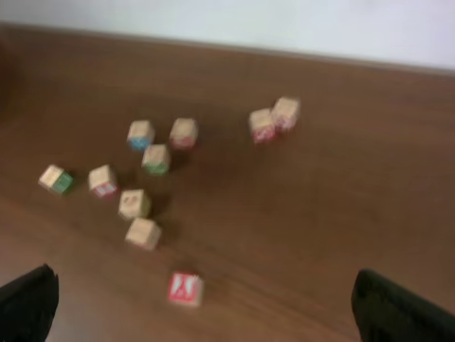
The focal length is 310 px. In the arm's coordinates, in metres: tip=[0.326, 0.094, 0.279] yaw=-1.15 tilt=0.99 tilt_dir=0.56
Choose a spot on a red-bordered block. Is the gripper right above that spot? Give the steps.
Red-bordered block: at (184, 288)
Where the gripper would land: (260, 336)
Offset right in the image ~ -0.080 m
Offset up in the image ~ 0.049 m
Image right, in the arm's axes = (cos(yaw), sin(yaw)) = (cos(-1.15), sin(-1.15)) = (0.408, -0.913)
Image up, in the arm's axes = (-sin(yaw), cos(yaw)) = (0.913, 0.408)
Move = offset right * image right + offset up * image up = -0.080 * (0.408, -0.913) + 0.049 * (0.913, 0.408) = (0.012, 0.093) m
Goal = tip + move = (0.326, 0.094) + (0.012, 0.093) = (0.338, 0.187) m
Distance to move = sqrt(0.012**2 + 0.093**2) = 0.094 m
Lined up (within 0.02 m)? 0.094 >= 0.02, so no
